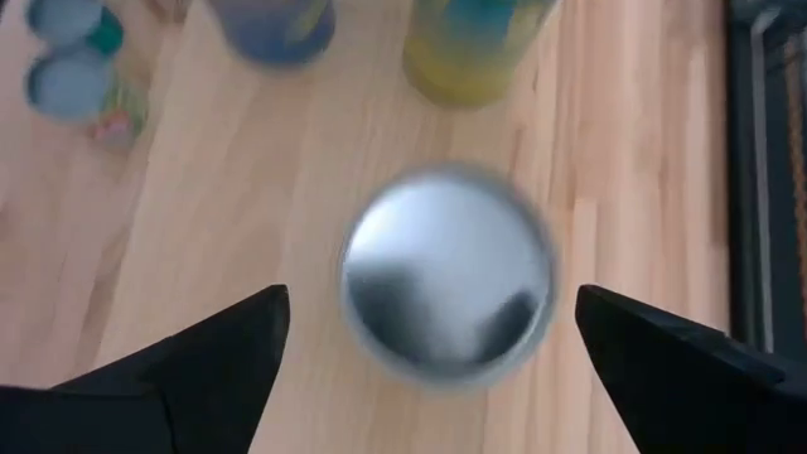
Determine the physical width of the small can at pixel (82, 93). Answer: 0.057m
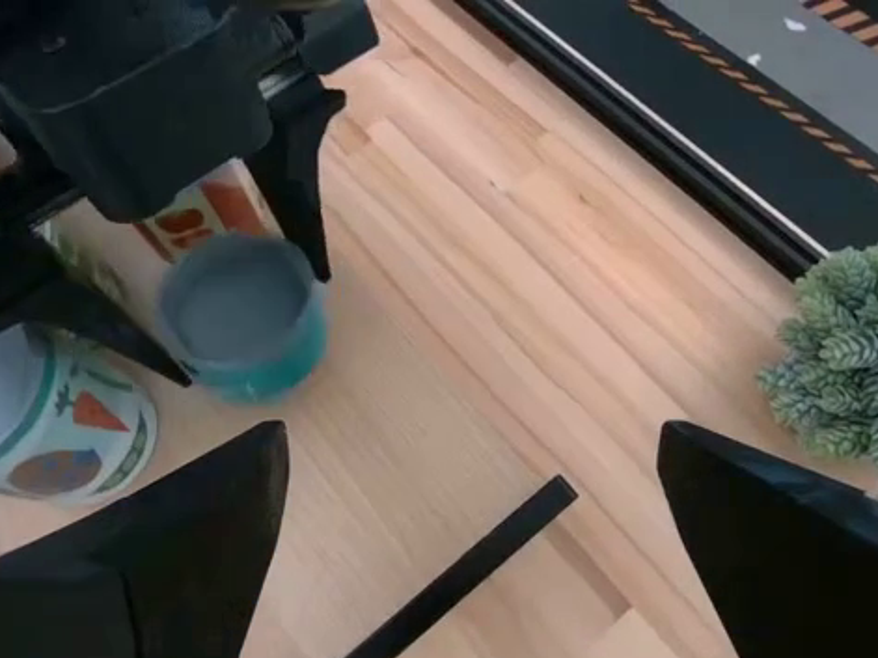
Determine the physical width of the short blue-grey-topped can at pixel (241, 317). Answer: 0.064m
